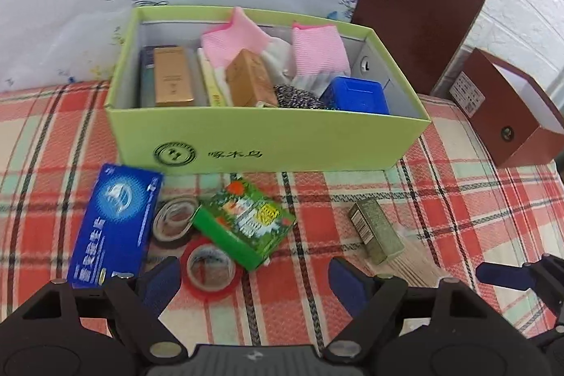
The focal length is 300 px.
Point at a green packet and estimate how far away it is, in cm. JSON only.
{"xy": [239, 217], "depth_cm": 22.5}
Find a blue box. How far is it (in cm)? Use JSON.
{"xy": [112, 239], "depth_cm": 21.0}
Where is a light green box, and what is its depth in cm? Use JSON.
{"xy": [177, 140], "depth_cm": 22.7}
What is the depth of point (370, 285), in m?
0.10
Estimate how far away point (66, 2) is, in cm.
23.2
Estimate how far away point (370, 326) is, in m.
0.07
